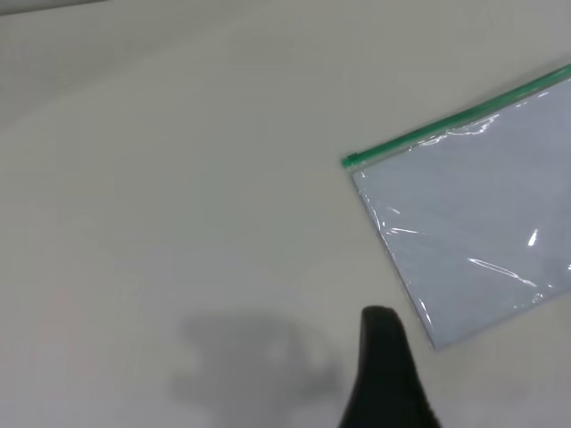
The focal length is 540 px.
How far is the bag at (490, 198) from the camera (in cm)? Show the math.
True size ≈ 23.4 cm
Endpoints: (456, 114), (535, 305)
Apparent size = √((535 - 456)² + (305 - 114)²) = 207 px
Depth = focal length · true size / apparent size = 540 · 23.4 / 207 = 61.0 cm
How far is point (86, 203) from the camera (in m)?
0.62
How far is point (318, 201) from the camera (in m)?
0.62
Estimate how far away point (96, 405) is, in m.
0.58
